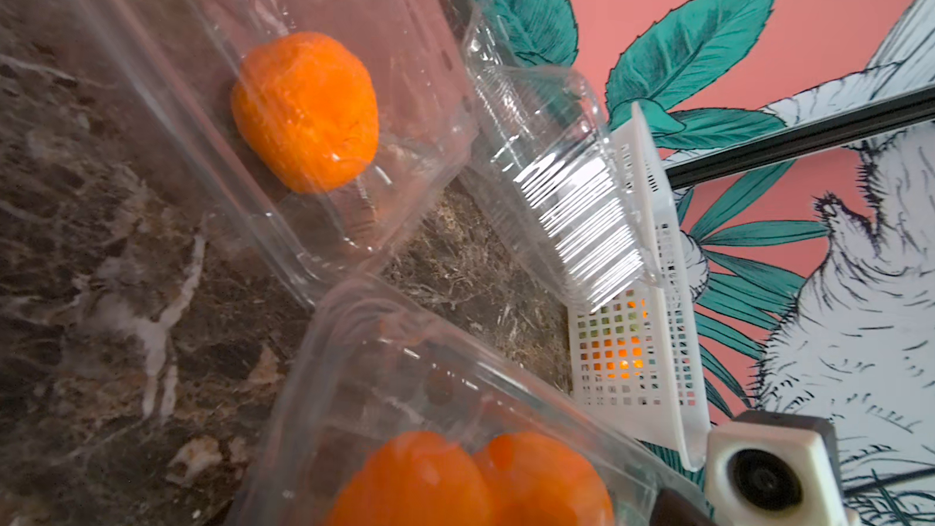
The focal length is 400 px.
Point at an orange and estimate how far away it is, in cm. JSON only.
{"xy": [302, 98], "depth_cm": 14.3}
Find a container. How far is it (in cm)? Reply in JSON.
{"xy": [180, 7], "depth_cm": 15.3}
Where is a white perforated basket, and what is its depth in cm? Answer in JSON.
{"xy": [623, 339], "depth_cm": 38.4}
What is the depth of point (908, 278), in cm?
52.1
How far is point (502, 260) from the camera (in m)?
0.342
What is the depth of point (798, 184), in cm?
61.7
